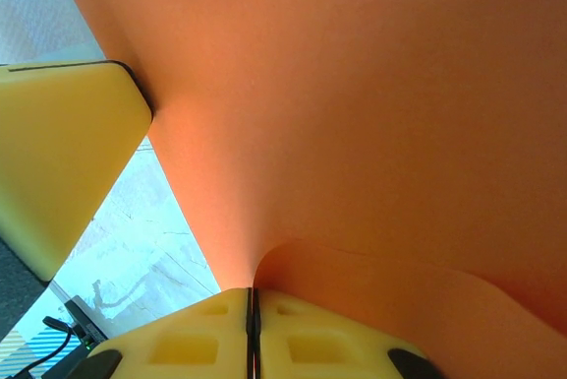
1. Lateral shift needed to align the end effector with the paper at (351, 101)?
0.5 in to the right.
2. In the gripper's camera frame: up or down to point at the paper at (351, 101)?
Up.
